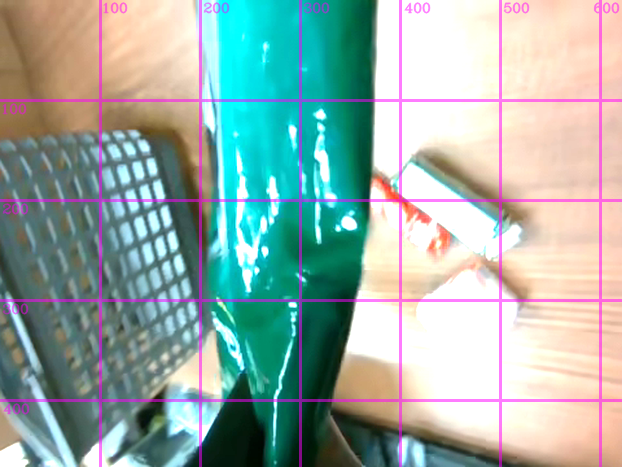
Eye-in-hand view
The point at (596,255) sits 0.33 m from the camera.
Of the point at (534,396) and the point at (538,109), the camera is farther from the point at (534,396).
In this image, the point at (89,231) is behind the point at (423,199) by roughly 0.11 m.
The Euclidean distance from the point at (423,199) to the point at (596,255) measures 0.13 m.
